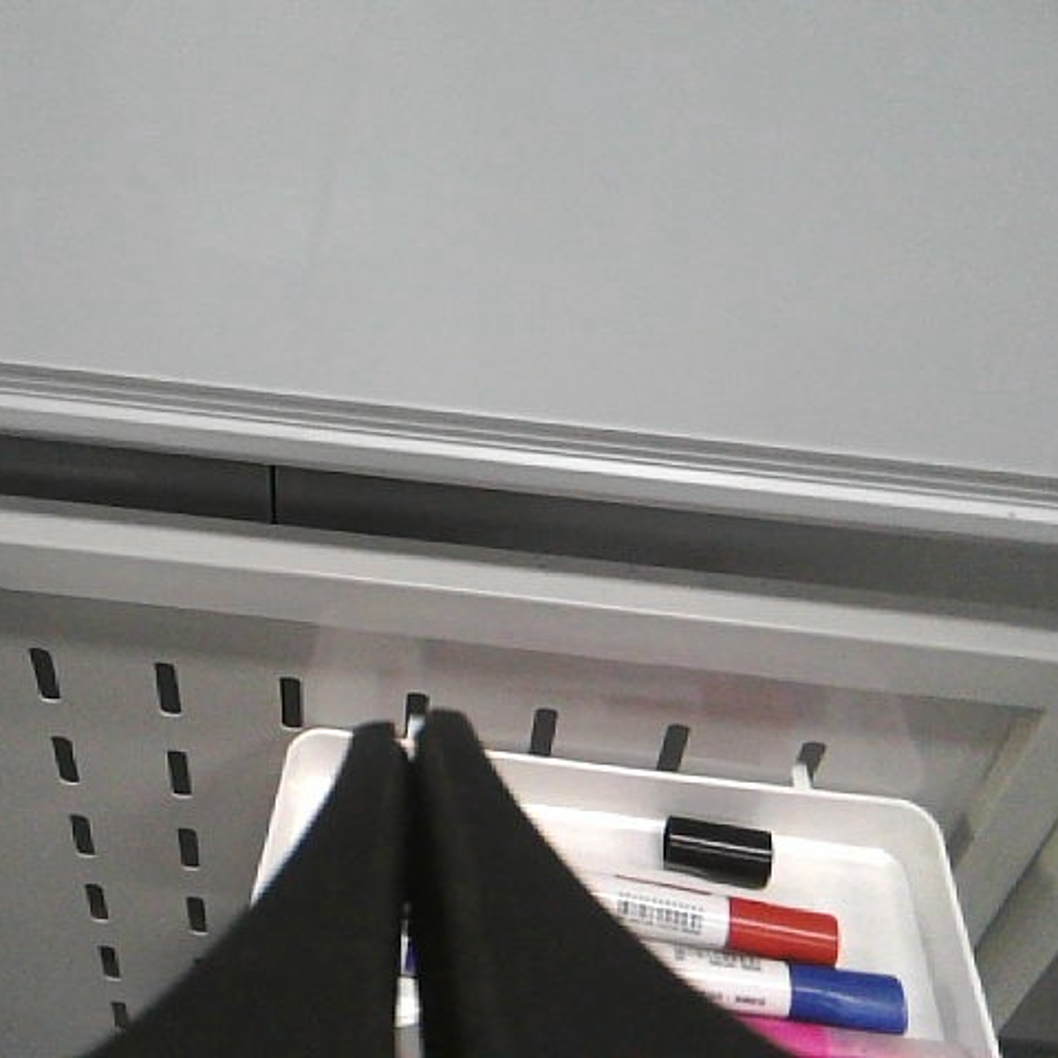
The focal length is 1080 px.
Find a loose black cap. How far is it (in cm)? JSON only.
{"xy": [717, 847], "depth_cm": 34.2}
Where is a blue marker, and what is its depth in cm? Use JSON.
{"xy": [805, 990], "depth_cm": 30.7}
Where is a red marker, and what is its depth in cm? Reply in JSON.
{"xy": [730, 915], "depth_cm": 32.3}
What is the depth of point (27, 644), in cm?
34.7
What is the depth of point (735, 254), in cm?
23.8
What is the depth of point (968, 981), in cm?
30.4
